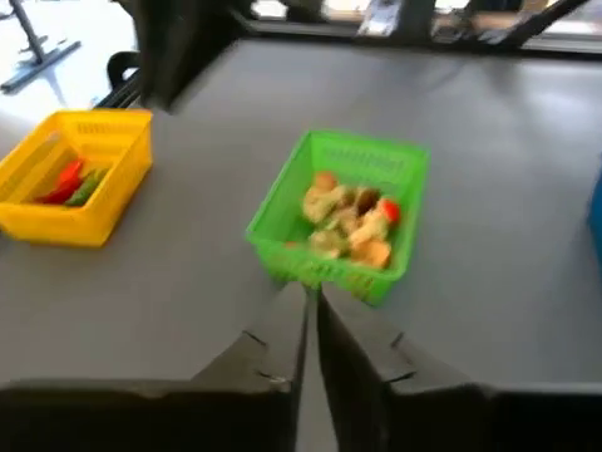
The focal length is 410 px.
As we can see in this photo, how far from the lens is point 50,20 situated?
10.634 ft

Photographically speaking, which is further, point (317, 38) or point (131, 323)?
point (317, 38)

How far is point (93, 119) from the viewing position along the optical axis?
417 mm

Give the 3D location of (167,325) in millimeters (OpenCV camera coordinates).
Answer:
(-102, 76, 302)

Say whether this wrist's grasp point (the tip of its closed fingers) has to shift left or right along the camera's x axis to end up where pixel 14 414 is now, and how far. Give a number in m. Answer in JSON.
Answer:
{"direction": "left", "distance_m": 0.028}

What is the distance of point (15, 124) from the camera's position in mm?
2101

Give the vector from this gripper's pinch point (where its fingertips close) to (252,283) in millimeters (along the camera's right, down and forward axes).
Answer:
(-43, 27, 221)

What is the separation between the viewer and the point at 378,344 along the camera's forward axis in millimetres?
70

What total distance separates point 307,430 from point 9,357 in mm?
223

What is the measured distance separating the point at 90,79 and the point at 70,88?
0.141 meters

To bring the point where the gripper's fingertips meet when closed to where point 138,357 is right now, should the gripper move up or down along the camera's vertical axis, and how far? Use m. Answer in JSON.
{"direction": "down", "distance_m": 0.074}

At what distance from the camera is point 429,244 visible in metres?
0.361

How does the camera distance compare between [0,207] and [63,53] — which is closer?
[0,207]

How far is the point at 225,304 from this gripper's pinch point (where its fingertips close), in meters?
0.220

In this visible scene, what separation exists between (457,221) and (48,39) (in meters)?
3.550

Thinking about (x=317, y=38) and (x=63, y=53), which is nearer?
(x=317, y=38)

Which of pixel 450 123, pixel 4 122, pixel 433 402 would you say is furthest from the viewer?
pixel 4 122

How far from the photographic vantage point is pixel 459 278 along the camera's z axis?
1.101 feet

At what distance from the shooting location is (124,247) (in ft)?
1.172

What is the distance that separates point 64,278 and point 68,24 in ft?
12.165

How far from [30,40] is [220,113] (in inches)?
113.65

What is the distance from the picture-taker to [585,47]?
0.608 m

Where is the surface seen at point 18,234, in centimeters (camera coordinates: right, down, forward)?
(-25.5, 0.7, 34.7)

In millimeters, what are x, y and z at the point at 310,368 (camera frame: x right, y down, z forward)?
(6, 98, 279)

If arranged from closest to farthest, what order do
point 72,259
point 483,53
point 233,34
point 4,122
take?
point 233,34 → point 72,259 → point 483,53 → point 4,122

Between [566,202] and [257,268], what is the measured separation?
0.980ft

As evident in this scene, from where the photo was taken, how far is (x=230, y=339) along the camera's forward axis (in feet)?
0.968
